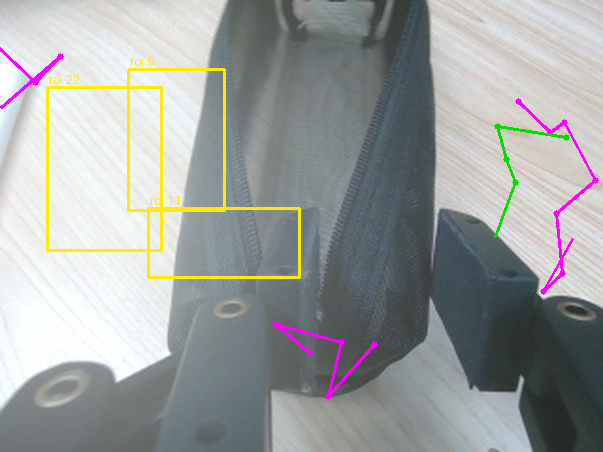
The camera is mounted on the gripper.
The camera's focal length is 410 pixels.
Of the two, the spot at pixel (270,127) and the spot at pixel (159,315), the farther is the spot at pixel (270,127).
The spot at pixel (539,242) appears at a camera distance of 170 millimetres.
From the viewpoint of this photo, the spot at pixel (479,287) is 74 millimetres away.
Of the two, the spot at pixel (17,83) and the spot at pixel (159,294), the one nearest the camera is the spot at pixel (159,294).
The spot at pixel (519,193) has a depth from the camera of 183 millimetres.
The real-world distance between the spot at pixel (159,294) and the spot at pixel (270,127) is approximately 92 millimetres.
